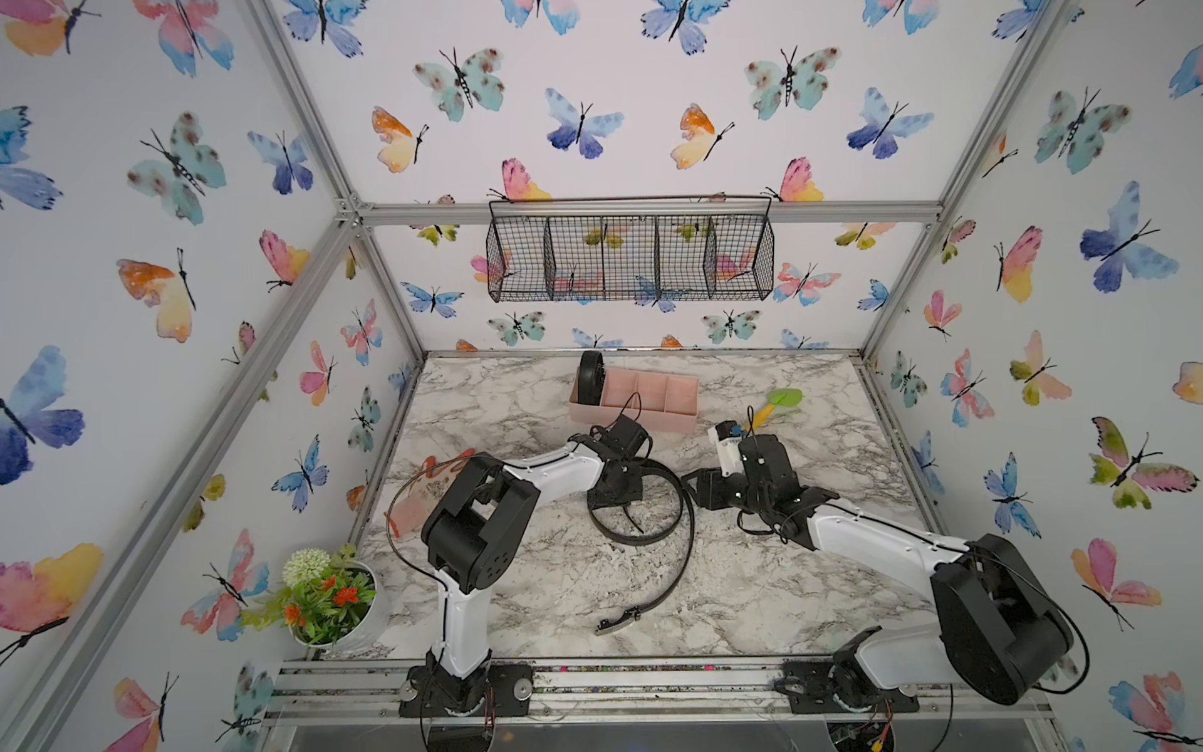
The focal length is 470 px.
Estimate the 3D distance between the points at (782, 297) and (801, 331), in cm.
11.5
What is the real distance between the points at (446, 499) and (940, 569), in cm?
52.0
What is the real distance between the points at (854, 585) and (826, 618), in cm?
8.7
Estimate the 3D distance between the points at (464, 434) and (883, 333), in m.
1.052
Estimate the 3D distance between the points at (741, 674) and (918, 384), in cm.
74.2
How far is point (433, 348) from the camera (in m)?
1.269
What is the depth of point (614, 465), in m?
0.728
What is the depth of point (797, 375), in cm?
119.2
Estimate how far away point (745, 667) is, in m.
0.784
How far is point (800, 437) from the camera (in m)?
1.069
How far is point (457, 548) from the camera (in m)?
0.524
